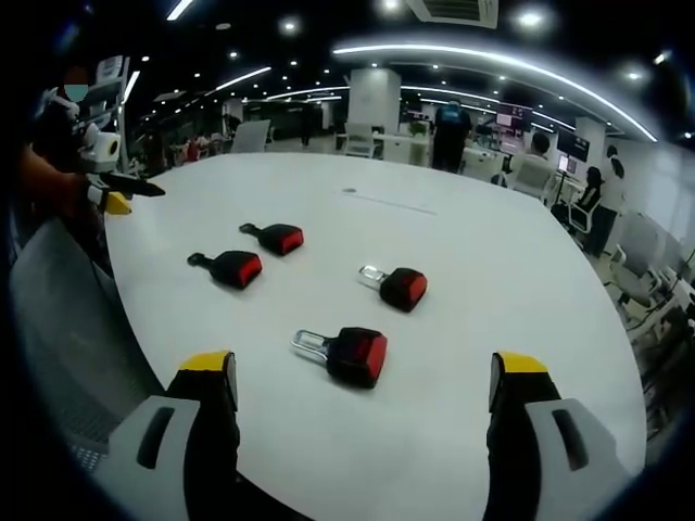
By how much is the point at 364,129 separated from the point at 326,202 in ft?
9.633

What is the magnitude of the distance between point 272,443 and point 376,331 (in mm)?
139

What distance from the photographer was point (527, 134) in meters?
2.222

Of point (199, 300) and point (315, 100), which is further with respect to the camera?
point (315, 100)

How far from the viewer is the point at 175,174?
1.105 meters

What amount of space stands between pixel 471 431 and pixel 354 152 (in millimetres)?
3438

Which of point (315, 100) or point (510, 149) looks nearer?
point (510, 149)

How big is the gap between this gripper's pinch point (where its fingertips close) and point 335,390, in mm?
78

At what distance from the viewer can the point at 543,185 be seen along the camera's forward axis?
5.783ft

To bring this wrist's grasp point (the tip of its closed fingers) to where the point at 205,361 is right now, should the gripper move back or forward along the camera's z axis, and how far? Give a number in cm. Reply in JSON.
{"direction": "back", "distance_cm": 5.7}

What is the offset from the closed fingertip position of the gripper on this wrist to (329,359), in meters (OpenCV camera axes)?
(-0.026, 0.029, 0.061)

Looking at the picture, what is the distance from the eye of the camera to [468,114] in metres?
2.194

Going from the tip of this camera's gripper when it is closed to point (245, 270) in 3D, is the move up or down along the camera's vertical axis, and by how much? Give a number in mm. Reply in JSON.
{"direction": "up", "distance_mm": 43}

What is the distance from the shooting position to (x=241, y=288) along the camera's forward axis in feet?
0.926

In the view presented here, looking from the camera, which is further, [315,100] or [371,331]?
[315,100]

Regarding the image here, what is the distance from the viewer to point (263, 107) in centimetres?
528.0

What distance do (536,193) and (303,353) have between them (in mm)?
2749

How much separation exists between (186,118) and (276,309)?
716.5 cm

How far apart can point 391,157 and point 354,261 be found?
3.199 metres

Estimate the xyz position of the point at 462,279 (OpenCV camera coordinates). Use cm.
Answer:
(15.9, 3.4, 31.5)

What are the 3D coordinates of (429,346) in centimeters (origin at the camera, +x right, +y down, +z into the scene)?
(7.7, 9.4, 21.7)

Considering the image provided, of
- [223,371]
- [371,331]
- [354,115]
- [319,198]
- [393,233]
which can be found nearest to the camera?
[223,371]

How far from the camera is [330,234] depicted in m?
0.420

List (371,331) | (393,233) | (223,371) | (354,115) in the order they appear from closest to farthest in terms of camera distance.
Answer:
(223,371) → (371,331) → (393,233) → (354,115)

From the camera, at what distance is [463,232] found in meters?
0.453

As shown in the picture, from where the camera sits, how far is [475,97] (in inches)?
174.29

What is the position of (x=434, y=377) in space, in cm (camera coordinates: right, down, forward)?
(7.5, 11.4, 18.5)
